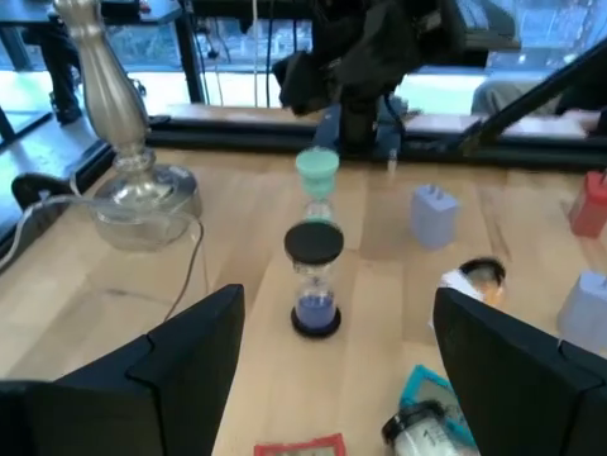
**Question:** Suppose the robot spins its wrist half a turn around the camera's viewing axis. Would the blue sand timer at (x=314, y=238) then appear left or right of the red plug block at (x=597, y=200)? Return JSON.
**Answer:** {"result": "right"}

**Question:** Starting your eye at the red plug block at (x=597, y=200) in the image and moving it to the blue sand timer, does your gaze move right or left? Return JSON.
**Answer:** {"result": "left"}

